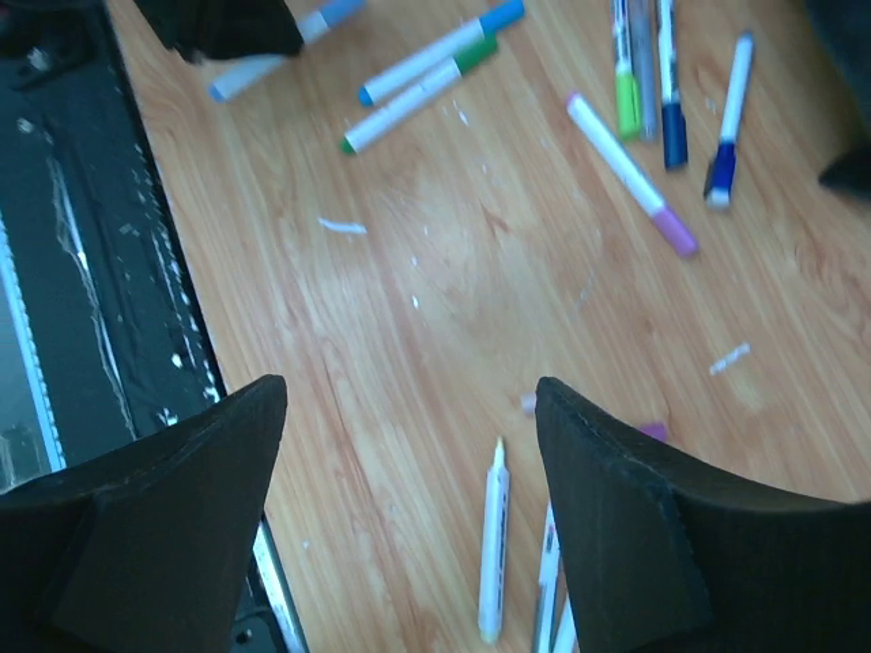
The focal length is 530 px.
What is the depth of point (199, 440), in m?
0.10
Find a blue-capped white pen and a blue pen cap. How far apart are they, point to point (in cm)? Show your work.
Blue-capped white pen: pixel (485, 27), depth ~ 34.4 cm
Blue pen cap: pixel (675, 150), depth ~ 31.2 cm
Difference in the image plane ~ 14.2 cm
Depth difference = 34.4 - 31.2 = 3.2 cm
Distance = sqrt(difference in the image plane**2 + depth difference**2) = sqrt(14.2**2 + 3.2**2) = 14.6 cm
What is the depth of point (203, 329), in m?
0.35
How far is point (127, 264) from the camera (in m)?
0.37
